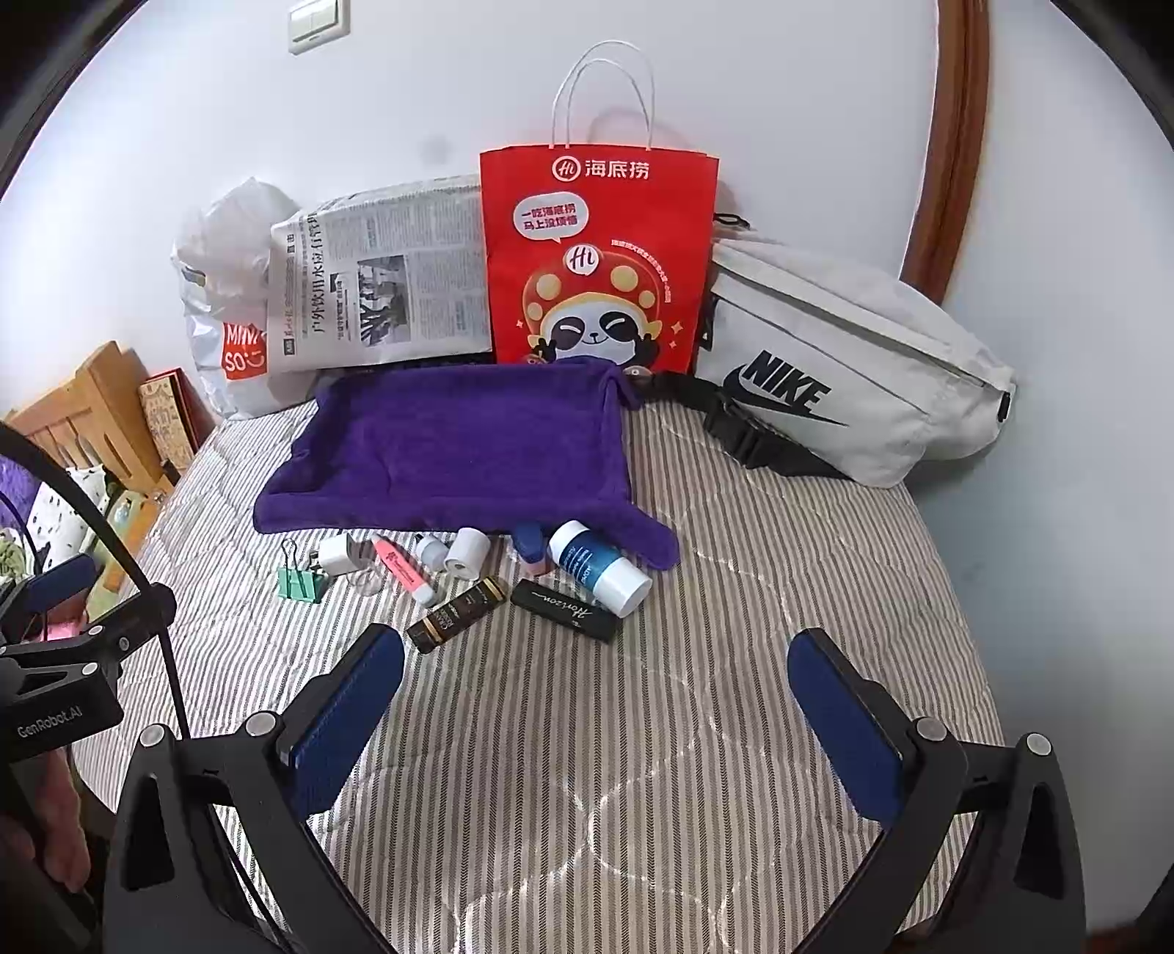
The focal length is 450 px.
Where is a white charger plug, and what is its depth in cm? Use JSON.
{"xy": [336, 553], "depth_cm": 32.3}
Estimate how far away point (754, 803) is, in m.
0.224
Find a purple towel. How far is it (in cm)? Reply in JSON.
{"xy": [456, 456], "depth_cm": 42.8}
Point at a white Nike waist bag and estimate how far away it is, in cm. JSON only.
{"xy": [843, 366], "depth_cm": 36.5}
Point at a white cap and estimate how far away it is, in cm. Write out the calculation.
Position in the image: (630, 590)
Edge pixels: (606, 607), (636, 568)
Span in the image = √((636 − 606)² + (607 − 568)²) = 49 px
True span ≈ 3.4 cm
Distance from the camera = focal length × true span / span in the image = 450 × 3.4 / 49 = 31.2 cm
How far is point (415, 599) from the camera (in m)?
0.315
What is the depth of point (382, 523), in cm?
35.7
